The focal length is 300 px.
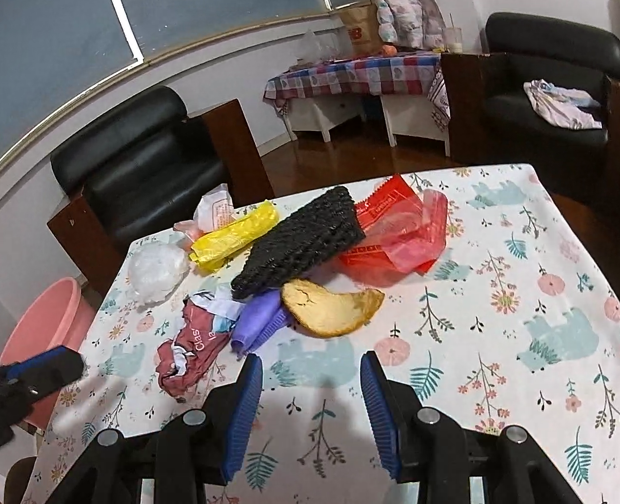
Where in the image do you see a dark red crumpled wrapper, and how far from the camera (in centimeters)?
(191,345), 17.8 centimeters

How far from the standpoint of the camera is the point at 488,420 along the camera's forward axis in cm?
11.7

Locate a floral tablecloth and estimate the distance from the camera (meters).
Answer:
(535, 345), 0.138 meters

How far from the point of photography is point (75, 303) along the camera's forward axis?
0.270 meters

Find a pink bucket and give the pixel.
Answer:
(47, 325)

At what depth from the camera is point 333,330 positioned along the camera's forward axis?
0.188 metres

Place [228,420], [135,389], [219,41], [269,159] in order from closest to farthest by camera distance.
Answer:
[228,420] → [135,389] → [219,41] → [269,159]

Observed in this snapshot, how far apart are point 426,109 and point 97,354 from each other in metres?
1.544

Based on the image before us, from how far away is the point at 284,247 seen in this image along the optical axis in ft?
0.665

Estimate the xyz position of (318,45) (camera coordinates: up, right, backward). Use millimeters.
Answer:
(1319, 47, -1577)

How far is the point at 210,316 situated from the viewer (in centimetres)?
18.6

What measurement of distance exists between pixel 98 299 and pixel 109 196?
0.554m

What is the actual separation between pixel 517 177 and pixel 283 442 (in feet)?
1.050

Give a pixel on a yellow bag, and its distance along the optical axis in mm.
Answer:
[235,237], 278 mm

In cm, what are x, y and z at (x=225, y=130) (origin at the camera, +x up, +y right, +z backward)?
(50.6, -34.4, -112.9)

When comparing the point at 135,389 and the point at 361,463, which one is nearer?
the point at 361,463

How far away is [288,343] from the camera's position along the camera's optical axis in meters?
0.198

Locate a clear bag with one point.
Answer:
(157, 271)

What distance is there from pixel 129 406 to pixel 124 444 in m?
0.176

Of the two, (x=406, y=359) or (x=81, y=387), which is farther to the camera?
(x=81, y=387)

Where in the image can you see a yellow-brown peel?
(330,308)

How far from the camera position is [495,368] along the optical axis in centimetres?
13.8

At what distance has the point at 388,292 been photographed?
207mm
